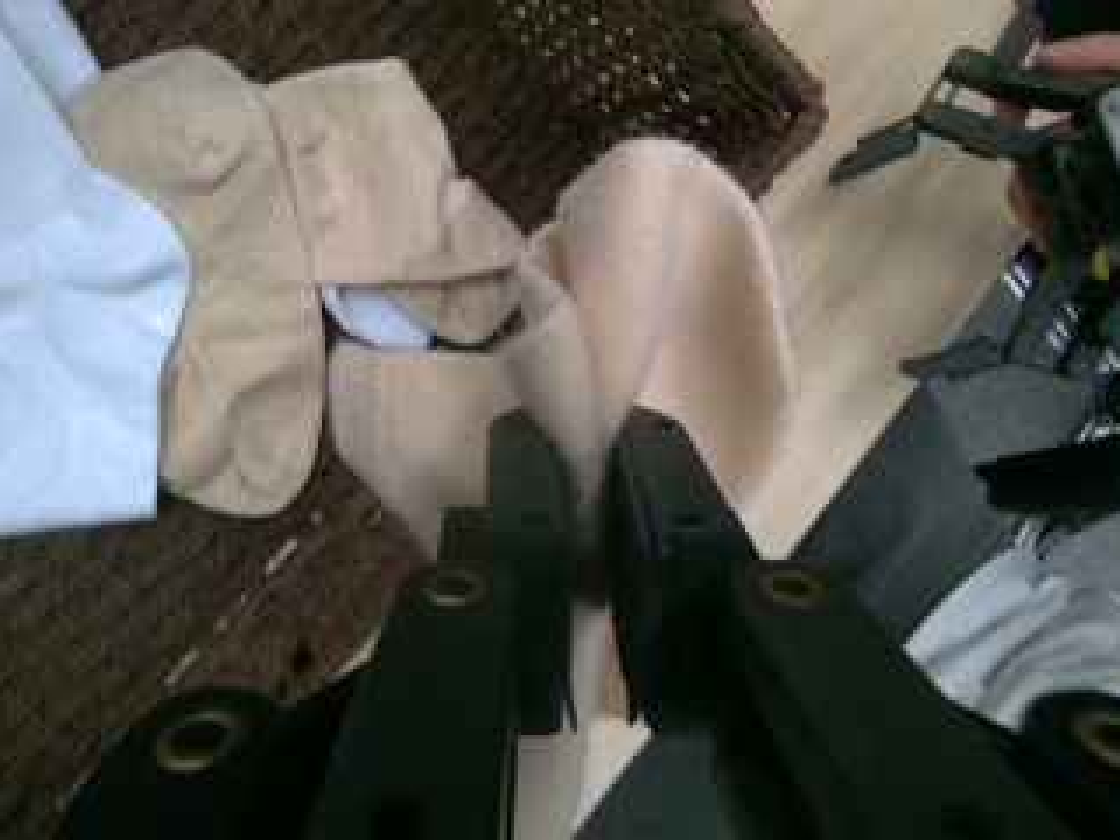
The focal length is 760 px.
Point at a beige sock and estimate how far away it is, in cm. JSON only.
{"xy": [169, 120], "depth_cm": 25.5}
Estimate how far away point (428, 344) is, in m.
0.31
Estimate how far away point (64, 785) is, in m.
0.27
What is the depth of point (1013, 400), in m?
1.37
